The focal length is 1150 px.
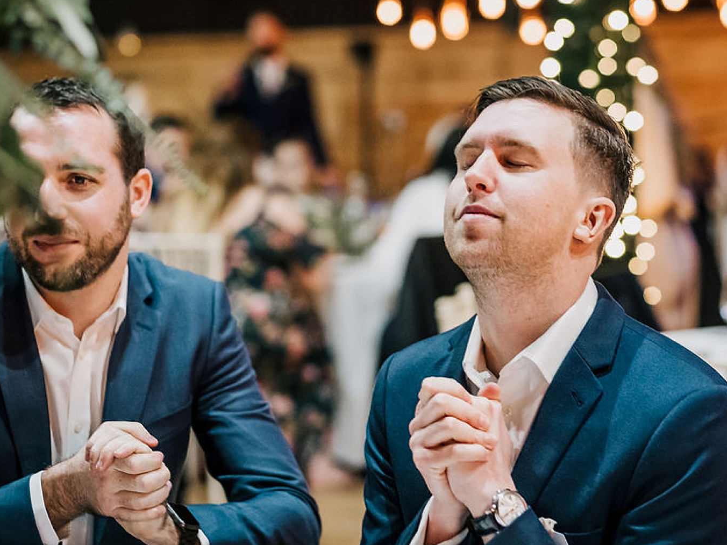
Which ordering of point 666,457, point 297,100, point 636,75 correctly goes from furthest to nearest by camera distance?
point 297,100
point 636,75
point 666,457

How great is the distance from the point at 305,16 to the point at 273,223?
4845 millimetres

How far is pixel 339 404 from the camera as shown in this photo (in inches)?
238

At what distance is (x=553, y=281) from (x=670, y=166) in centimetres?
400

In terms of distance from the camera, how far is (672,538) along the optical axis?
4.50 feet

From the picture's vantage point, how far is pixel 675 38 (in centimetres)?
1000

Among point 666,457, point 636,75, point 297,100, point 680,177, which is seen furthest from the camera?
point 297,100

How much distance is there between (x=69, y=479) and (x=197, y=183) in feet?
1.51

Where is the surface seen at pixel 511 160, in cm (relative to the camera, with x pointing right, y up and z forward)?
(20, 15, 153)

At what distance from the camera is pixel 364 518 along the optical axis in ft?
5.56

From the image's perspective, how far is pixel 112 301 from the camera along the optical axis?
1.78 m

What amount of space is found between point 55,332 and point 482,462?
74 cm

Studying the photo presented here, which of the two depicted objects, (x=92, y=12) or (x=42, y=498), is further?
(x=92, y=12)

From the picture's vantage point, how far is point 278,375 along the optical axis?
572 centimetres

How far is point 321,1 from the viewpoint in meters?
10.1

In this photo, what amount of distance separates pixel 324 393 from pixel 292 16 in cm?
527

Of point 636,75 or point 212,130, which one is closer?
point 636,75

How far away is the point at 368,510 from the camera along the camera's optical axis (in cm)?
165

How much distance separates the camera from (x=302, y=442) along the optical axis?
5705mm

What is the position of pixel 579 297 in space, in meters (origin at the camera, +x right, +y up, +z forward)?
(0.30, -0.03, 1.58)

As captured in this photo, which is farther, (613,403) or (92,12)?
(92,12)

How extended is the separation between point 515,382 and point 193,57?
31.4 feet

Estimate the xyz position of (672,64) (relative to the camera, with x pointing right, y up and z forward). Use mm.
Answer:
(2705, 1824, 10030)
